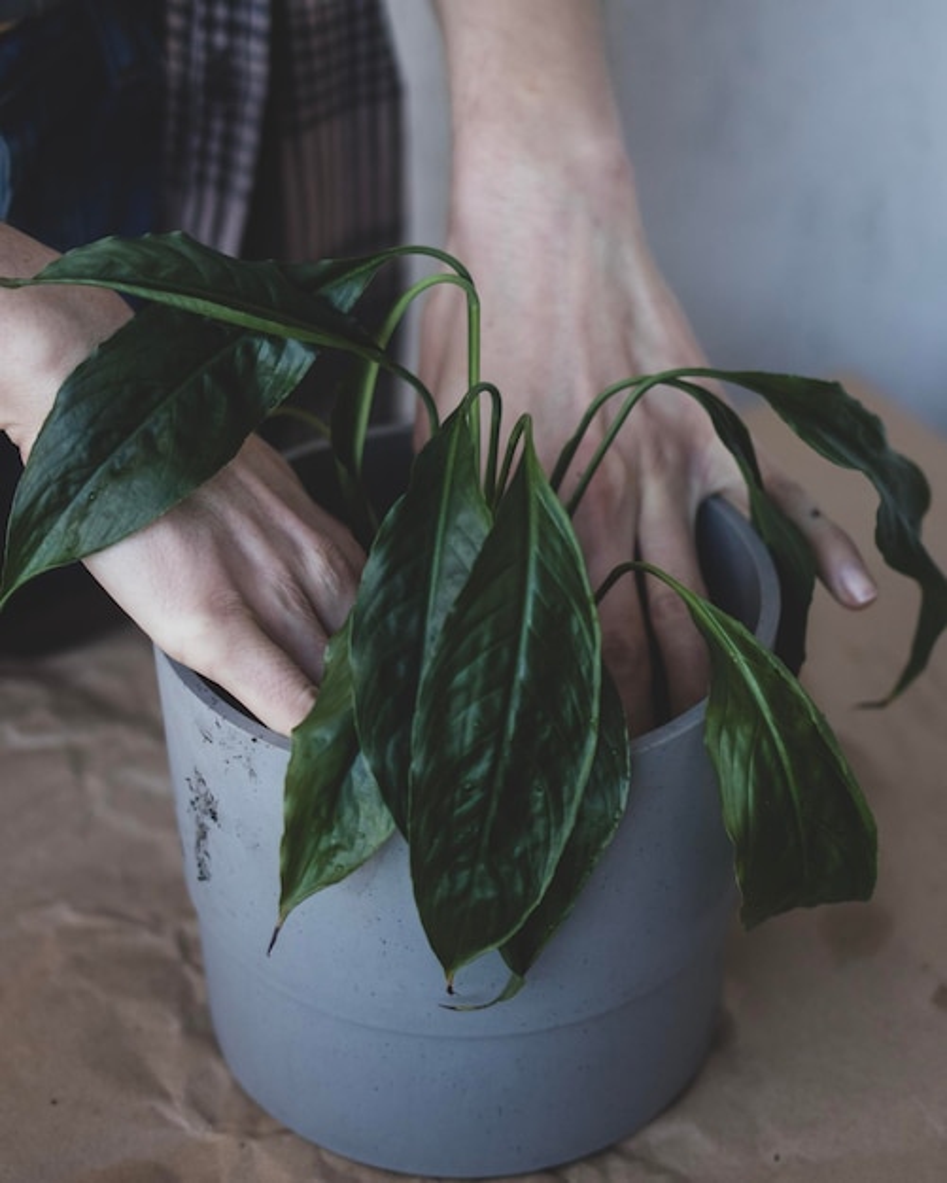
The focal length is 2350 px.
Roughly how long would you say the pot rim is, in cm? -> approximately 18.5 centimetres
How broad is the green leaf at (503,728), in cm? -> approximately 5.2 centimetres
The round planter width, in cm? -> approximately 17.4 centimetres
